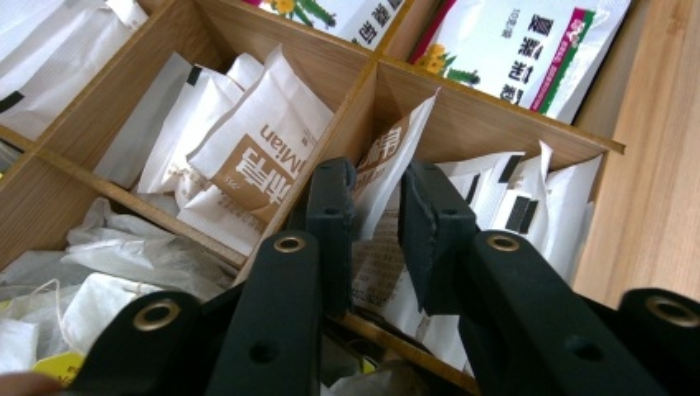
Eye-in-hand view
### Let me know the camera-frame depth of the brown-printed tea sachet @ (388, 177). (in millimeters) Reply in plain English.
Seen from the camera, the brown-printed tea sachet @ (388, 177) lies at a depth of 91 mm.

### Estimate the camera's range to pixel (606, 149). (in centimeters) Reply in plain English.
Pixel (606, 149) has a depth from the camera of 9.3 cm.

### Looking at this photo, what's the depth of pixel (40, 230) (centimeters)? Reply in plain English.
The distance between the lens and pixel (40, 230) is 10.4 cm.

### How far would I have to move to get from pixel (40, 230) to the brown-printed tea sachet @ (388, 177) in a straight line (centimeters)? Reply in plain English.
Pixel (40, 230) and the brown-printed tea sachet @ (388, 177) are 10.3 cm apart.

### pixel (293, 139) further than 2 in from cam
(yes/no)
yes

